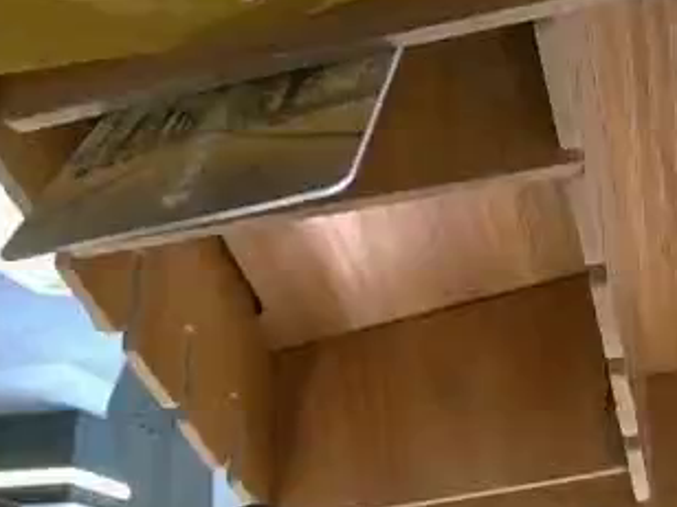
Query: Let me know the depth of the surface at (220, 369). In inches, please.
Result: Approximately 9.5 inches
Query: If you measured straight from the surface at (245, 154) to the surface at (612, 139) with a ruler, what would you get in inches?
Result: Approximately 4.0 inches
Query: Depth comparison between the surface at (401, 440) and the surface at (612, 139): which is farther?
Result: The surface at (401, 440)
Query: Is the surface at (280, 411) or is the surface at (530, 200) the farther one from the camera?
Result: The surface at (280, 411)
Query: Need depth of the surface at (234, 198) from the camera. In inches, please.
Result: Approximately 5.0 inches
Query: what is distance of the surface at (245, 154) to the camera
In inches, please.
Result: Approximately 5.4 inches
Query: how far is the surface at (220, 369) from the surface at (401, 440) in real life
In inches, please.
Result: Approximately 1.9 inches
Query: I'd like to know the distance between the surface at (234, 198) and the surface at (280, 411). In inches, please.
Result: Approximately 5.7 inches
